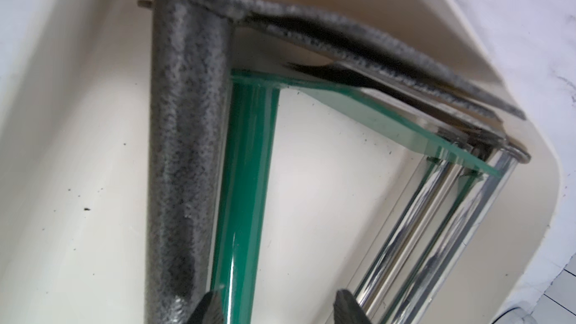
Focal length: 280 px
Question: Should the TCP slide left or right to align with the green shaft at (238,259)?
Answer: left

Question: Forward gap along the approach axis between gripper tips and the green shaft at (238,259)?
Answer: about 1.2 inches

